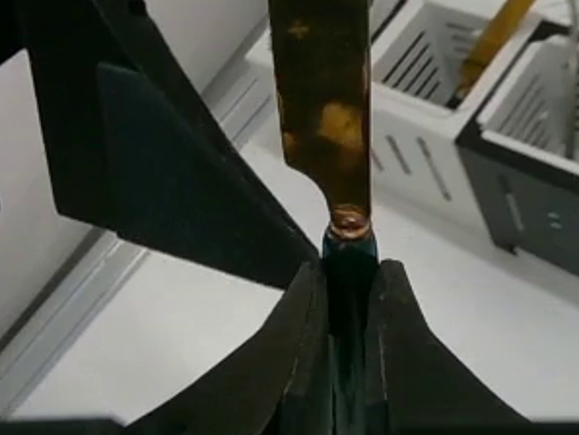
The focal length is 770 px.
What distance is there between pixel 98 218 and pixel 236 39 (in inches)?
26.54

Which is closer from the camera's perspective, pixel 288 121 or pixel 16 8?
pixel 288 121

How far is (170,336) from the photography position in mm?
616

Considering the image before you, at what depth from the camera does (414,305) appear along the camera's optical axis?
116mm

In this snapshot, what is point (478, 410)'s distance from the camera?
3.00 inches

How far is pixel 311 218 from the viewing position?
621 millimetres

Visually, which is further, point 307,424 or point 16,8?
point 16,8

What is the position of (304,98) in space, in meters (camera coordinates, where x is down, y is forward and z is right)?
(-0.019, 0.120, 0.002)

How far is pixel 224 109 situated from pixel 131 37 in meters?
0.58

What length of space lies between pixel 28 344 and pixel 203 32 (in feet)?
1.16

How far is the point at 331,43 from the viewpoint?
0.11 m

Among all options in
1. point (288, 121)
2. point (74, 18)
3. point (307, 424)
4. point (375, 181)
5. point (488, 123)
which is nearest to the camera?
point (307, 424)

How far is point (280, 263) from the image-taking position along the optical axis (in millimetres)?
201

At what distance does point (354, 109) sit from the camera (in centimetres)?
11.9

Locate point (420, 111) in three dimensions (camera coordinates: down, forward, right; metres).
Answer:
(-0.065, 0.464, 0.081)

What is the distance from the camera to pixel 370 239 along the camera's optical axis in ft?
0.43

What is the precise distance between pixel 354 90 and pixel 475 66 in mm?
394

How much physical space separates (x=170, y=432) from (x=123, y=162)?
0.13 m

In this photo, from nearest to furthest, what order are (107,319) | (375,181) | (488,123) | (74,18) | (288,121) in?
(288,121)
(74,18)
(488,123)
(375,181)
(107,319)

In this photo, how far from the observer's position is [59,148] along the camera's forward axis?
0.20m

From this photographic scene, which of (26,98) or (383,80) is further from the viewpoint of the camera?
(26,98)

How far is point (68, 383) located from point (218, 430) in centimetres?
59.2

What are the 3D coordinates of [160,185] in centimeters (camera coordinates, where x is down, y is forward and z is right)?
(-0.8, 20.0, -3.2)
